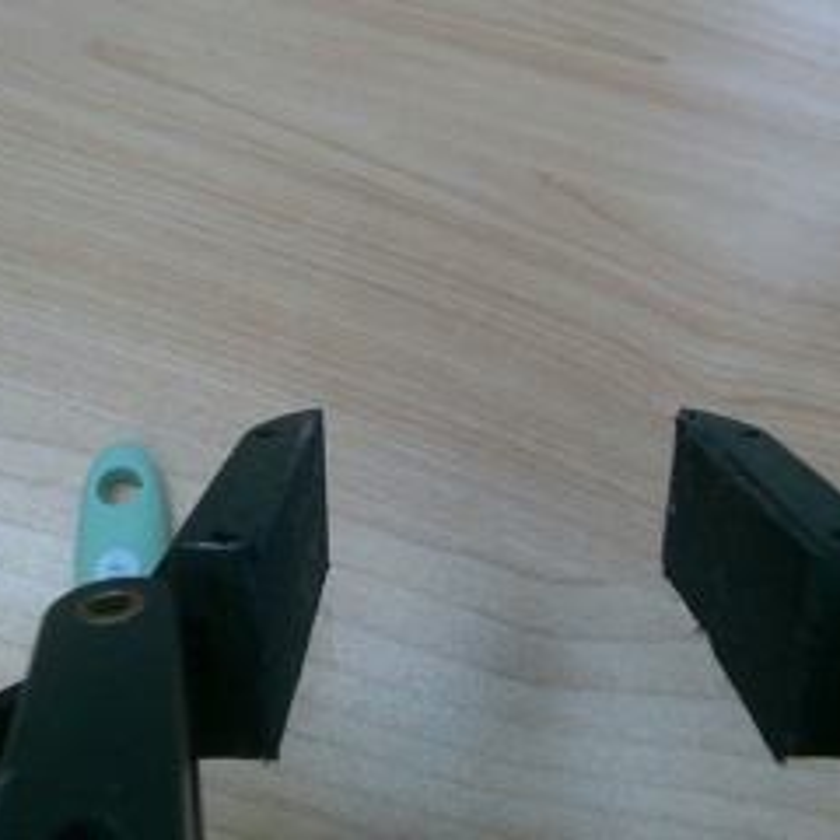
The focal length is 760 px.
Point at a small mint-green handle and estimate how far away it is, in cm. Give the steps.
Pixel: (124, 512)
Opposite edges: (82, 512), (166, 512)
Size in pixels = 166 − 82 = 84 px
Actual size ≈ 1.4 cm
Depth = focal length × actual size ÷ size in pixels = 760 × 1.4 ÷ 84 = 12.7 cm
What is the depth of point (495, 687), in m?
0.132
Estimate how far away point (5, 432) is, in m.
0.141
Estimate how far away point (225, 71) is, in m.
0.190
